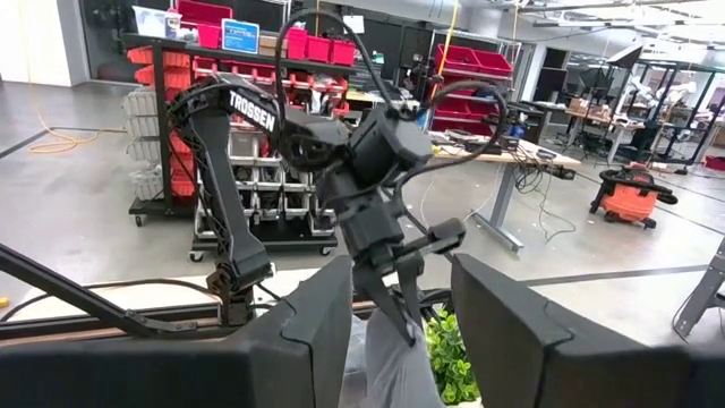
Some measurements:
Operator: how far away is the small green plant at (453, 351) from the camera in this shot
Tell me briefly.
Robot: The camera is separated from the small green plant at (453, 351) by 0.49m.
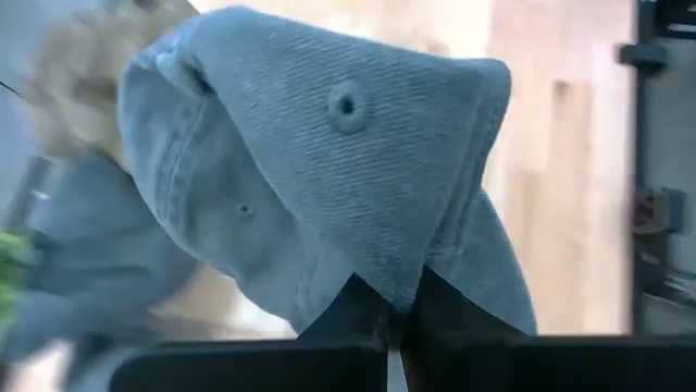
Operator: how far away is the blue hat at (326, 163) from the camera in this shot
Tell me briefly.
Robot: The camera is separated from the blue hat at (326, 163) by 0.09m.
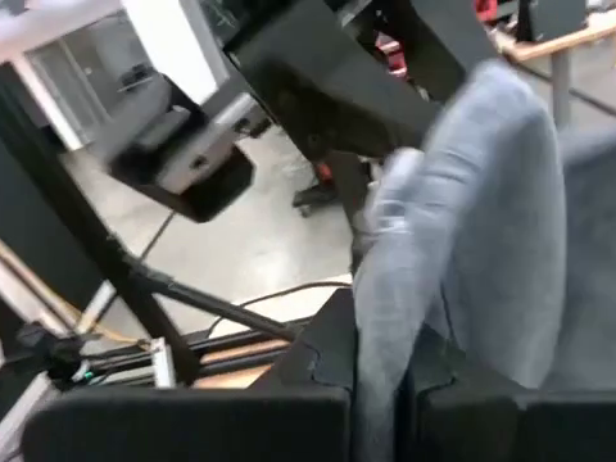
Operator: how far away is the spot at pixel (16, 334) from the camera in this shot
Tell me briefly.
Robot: The camera is separated from the spot at pixel (16, 334) by 0.65m.
